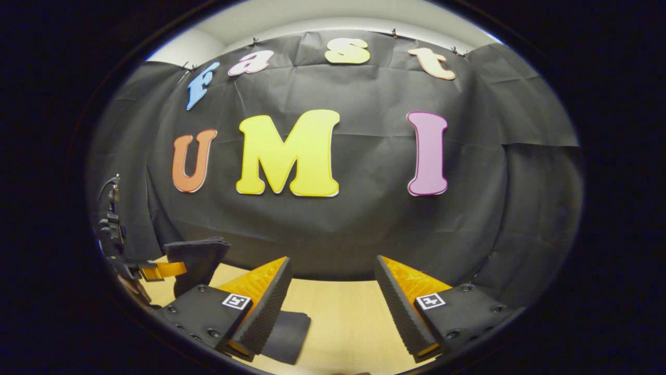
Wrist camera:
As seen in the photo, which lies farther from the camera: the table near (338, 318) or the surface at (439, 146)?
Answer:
Farther: the surface at (439, 146)
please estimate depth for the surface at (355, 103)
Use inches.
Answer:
Estimated at 20.8 inches.
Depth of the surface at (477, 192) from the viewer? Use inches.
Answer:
Its depth is about 20.2 inches.
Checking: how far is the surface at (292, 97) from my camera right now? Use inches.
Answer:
The depth is 21.3 inches.
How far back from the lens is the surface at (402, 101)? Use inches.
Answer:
The depth is 20.1 inches.
